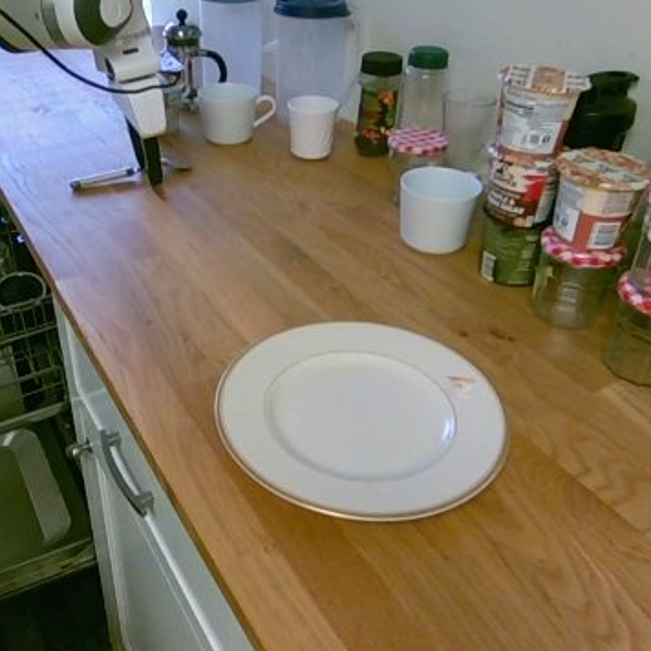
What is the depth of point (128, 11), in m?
0.904
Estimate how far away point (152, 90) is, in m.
0.948
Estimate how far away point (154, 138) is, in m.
1.016
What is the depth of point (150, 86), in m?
0.947
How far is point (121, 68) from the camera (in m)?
0.931
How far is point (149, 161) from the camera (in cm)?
103.8
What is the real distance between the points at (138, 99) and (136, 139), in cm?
17.1
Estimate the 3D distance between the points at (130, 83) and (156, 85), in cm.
3.4
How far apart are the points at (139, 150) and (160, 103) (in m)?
0.179
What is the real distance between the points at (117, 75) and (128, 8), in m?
0.084
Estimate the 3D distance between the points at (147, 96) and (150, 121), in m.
0.034
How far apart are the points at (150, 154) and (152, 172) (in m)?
0.031
